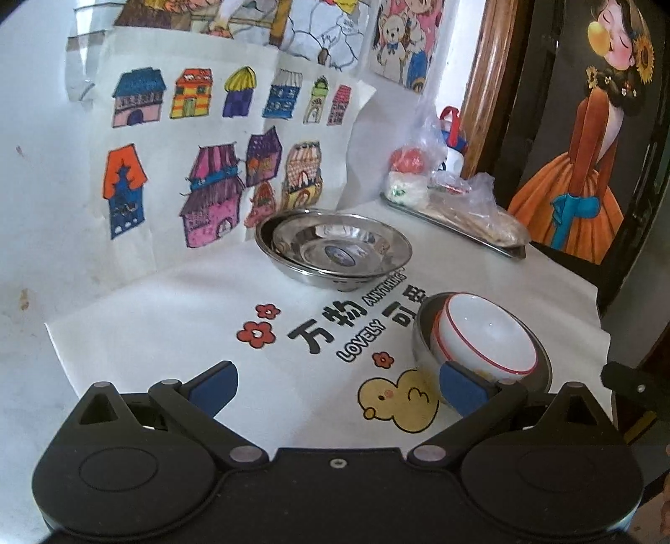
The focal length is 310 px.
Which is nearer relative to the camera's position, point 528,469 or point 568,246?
point 528,469

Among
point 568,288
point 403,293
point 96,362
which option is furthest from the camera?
point 568,288

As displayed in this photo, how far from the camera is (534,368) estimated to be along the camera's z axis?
0.637ft

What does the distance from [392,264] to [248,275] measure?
0.15m

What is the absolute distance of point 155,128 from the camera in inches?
8.15

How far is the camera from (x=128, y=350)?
200mm

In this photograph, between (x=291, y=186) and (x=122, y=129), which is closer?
(x=122, y=129)

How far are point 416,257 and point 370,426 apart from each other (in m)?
0.28

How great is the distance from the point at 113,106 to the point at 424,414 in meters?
0.34

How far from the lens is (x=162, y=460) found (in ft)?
0.17

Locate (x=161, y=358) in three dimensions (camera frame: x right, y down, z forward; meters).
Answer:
(-0.133, 0.053, 0.205)

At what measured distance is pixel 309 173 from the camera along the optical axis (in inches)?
16.19

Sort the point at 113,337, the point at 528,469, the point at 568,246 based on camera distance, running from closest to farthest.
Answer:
the point at 528,469, the point at 113,337, the point at 568,246

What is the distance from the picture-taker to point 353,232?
40.4 cm

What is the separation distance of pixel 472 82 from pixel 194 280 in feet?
2.32

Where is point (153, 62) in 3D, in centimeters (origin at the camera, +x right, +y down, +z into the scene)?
(-14.7, -18.1, 16.7)

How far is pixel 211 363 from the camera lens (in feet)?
0.71

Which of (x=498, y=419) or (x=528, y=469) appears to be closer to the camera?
(x=528, y=469)

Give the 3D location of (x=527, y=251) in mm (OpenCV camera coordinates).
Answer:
(402, -79, 571)

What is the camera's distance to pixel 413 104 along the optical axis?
0.56m

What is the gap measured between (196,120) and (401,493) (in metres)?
0.30

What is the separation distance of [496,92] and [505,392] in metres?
0.74

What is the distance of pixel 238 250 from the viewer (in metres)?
0.35
